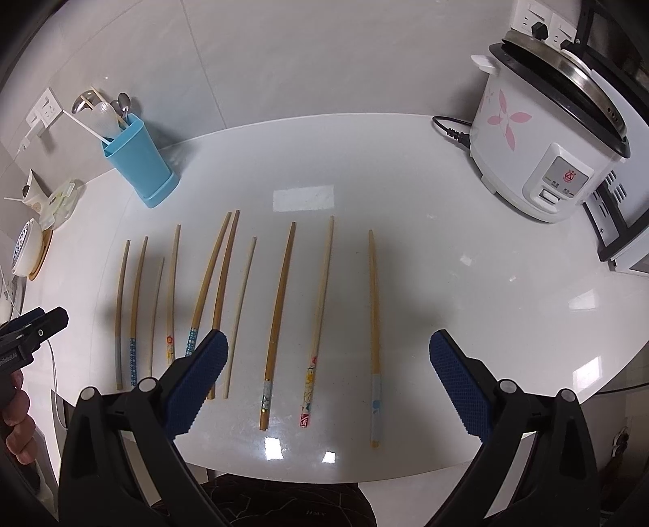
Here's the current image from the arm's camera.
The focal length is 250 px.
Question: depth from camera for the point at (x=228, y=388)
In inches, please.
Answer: 9.0

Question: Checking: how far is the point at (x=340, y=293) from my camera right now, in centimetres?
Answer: 27.0

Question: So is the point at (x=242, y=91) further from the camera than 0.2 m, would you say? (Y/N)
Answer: Y

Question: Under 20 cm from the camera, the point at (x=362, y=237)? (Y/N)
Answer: N

